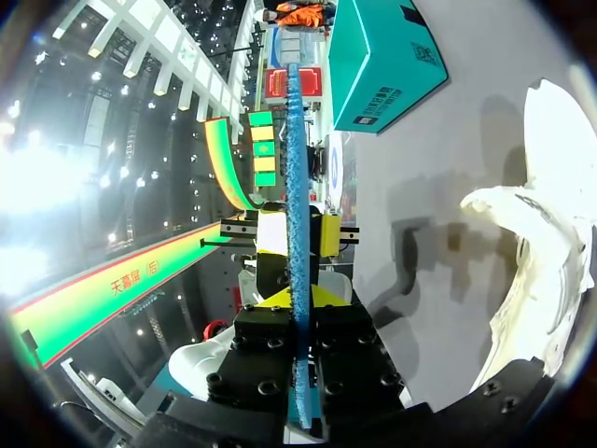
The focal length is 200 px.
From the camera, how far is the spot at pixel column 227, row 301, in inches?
260.0 in
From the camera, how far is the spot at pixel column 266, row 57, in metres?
6.275 m
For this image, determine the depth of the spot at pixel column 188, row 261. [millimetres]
5536 mm
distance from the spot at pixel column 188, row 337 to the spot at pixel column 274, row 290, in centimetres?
749.1 cm
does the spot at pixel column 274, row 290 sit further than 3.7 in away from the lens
yep
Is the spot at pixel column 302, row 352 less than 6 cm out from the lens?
nope
